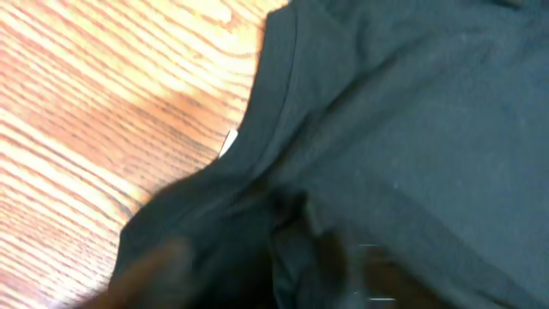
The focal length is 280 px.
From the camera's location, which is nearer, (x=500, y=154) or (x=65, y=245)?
(x=65, y=245)

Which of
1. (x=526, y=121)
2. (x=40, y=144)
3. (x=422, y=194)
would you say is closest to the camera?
(x=40, y=144)

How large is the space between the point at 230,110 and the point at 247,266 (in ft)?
0.32

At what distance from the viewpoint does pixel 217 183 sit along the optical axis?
16.8 centimetres

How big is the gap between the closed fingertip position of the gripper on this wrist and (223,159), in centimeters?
8.8

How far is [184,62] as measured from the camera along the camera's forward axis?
17.0 centimetres

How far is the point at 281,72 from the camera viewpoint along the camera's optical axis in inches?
7.15

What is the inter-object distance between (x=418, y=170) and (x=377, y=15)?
11.3cm

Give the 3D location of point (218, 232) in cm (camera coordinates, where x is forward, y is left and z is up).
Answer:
(16.8, 3.5, -4.6)

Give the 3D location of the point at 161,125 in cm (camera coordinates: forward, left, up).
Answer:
(16.6, 6.8, 1.8)

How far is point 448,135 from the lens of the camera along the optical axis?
203 millimetres

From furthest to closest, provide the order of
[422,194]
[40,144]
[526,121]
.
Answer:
[526,121] > [422,194] > [40,144]

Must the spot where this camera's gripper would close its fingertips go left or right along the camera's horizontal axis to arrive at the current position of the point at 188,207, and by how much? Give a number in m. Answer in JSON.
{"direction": "left", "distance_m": 0.050}

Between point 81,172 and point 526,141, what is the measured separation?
0.31 meters

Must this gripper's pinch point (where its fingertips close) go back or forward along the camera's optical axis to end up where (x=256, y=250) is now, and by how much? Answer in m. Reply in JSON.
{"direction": "forward", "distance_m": 0.077}

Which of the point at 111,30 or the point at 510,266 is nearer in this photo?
the point at 111,30

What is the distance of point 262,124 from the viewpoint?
6.97 inches

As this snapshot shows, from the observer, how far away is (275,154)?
0.577ft

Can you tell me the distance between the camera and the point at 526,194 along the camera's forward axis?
213mm

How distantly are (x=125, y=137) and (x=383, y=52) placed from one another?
0.588 ft

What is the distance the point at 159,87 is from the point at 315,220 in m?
0.13

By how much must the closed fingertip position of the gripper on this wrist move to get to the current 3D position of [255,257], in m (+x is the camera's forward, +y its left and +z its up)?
(0.077, 0.012, -0.030)

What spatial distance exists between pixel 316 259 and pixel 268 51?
13.9 centimetres

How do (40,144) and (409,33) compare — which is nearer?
(40,144)

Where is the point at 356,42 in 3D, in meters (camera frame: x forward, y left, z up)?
(0.193, -0.056, 0.078)

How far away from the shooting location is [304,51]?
0.609ft

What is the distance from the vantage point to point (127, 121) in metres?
0.16
